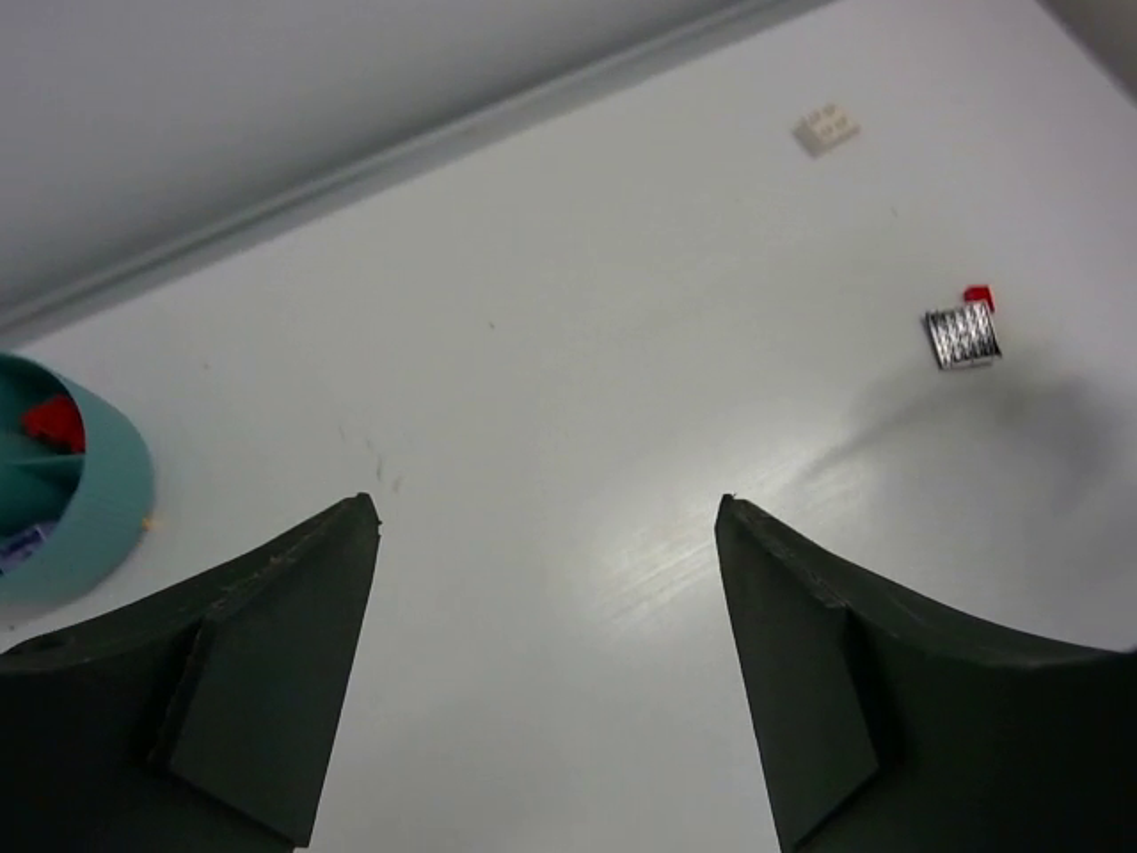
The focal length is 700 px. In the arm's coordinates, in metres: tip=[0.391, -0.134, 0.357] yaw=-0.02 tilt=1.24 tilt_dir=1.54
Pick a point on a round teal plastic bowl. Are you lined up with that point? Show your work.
Round teal plastic bowl: at (107, 507)
Going straight down, the gripper lands at: (550, 641)
Gap right in the picture ≈ -0.271 m
Gap up in the picture ≈ 0.073 m
Picture right, in the arm's axes = (cos(yaw), sin(yaw)) = (cos(-0.02), sin(-0.02)) = (1.000, -0.020)
Picture up, in the arm's axes = (-sin(yaw), cos(yaw)) = (0.020, 1.000)
Move = gap right × picture right + gap up × picture up = -0.271 × (1.000, -0.020) + 0.073 × (0.020, 1.000) = (-0.270, 0.078) m
New position = tip + move = (0.391, -0.134) + (-0.270, 0.078) = (0.121, -0.056) m
Length of the move = √((-0.270)² + 0.078²) = 0.281 m
Lined up (within 0.02 m)? 0.281 ≥ 0.02, so no
